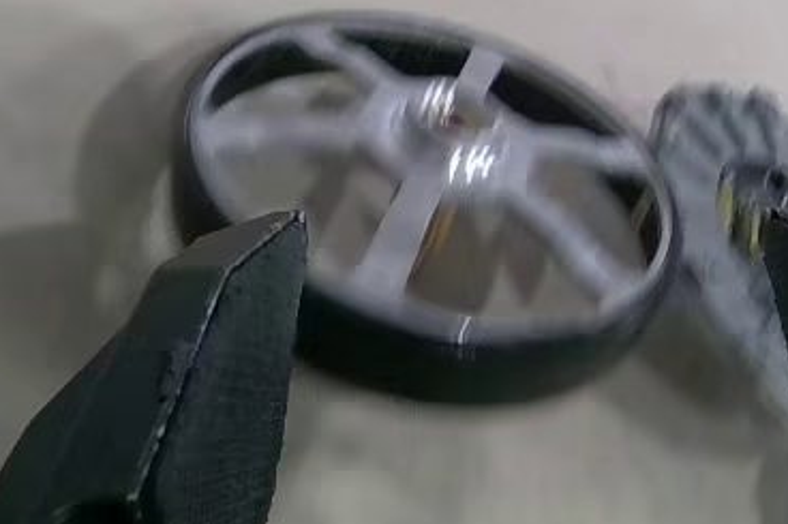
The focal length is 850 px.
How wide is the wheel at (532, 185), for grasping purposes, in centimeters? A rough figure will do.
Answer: Approx. 8 centimeters.
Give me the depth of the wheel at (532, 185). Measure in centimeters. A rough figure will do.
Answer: Approx. 14 centimeters.
